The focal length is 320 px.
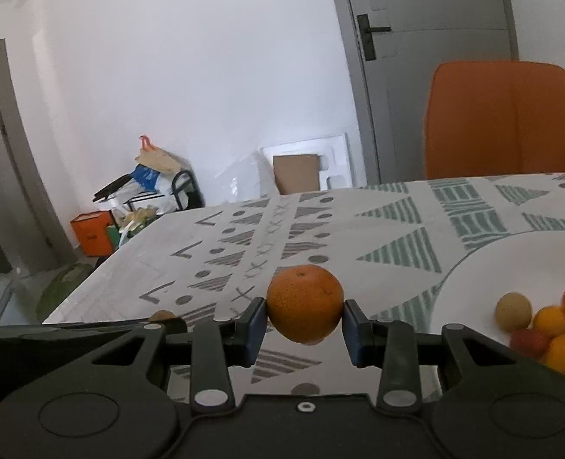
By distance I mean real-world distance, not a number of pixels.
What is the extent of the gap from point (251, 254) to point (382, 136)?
138.0 cm

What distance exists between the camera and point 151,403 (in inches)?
2.06

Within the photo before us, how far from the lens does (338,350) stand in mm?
210

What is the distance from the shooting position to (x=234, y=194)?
1.685 m

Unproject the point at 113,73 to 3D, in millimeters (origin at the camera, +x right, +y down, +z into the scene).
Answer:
(-1116, -996, 1696)

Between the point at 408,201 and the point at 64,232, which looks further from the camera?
the point at 64,232

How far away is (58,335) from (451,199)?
0.401 metres

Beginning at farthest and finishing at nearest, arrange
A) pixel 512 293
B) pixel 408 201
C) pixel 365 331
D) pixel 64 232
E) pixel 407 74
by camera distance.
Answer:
1. pixel 64 232
2. pixel 407 74
3. pixel 408 201
4. pixel 512 293
5. pixel 365 331

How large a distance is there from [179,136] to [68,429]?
1.959 meters

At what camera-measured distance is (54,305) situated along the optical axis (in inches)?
72.40

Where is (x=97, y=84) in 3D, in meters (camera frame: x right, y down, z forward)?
(-1.271, -0.972, 1.754)

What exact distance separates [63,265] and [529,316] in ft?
10.227

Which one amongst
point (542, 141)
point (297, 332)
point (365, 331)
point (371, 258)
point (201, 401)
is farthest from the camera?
point (542, 141)

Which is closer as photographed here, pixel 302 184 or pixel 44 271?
pixel 302 184

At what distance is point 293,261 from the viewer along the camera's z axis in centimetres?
31.6

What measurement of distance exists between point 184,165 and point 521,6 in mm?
2067

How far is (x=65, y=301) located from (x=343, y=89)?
148.3cm

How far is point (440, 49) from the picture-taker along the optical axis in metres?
1.227

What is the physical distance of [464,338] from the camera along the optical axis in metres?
0.076

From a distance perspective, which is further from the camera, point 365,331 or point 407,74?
point 407,74

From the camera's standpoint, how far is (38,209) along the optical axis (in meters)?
2.167

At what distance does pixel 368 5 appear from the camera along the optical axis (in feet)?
3.990

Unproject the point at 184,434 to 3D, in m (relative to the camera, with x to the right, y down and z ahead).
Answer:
(-0.018, 0.036, 0.046)
